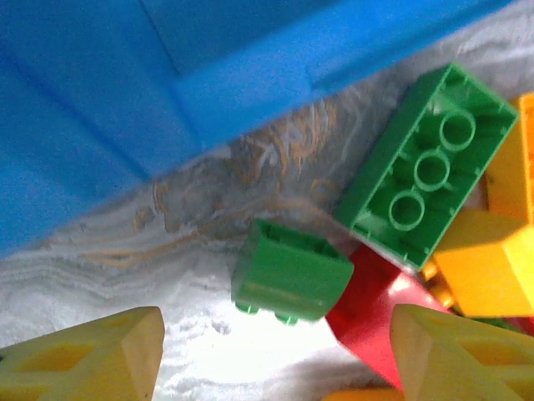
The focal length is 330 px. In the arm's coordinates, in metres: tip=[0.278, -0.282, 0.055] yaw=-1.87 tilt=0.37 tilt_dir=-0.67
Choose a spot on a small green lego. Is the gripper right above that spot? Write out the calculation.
Small green lego: pixel (289, 271)
Spot straight below the gripper: (270, 304)
Error right in the image ≈ 0.006 m
Error up in the image ≈ 0.012 m
Image right, in the arm's axes = (cos(yaw), sin(yaw)) = (cos(-1.87), sin(-1.87)) = (-0.295, -0.956)
Image up, in the arm's axes = (-sin(yaw), cos(yaw)) = (0.956, -0.295)
Move = error right × image right + error up × image up = 0.006 × (-0.295, -0.956) + 0.012 × (0.956, -0.295) = (0.010, -0.009) m
Target = tip + move = (0.278, -0.282) + (0.010, -0.009) = (0.288, -0.291) m
Distance to move = √(0.010² + (-0.009)²) = 0.013 m
Lined up (within 0.02 m)? 0.013 < 0.02, so yes
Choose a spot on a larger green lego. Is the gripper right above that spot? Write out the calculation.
Larger green lego: pixel (425, 172)
Spot straight below the gripper: (270, 304)
Error right in the image ≈ 0.057 m
Error up in the image ≈ 0.042 m
Image right, in the arm's axes = (cos(yaw), sin(yaw)) = (cos(-1.87), sin(-1.87)) = (-0.295, -0.956)
Image up, in the arm's axes = (-sin(yaw), cos(yaw)) = (0.956, -0.295)
Move = error right × image right + error up × image up = 0.057 × (-0.295, -0.956) + 0.042 × (0.956, -0.295) = (0.023, -0.067) m
Target = tip + move = (0.278, -0.282) + (0.023, -0.067) = (0.301, -0.349) m
Distance to move = √(0.023² + (-0.067)²) = 0.071 m
Lined up (within 0.02 m)? 0.071 ≥ 0.02, so no
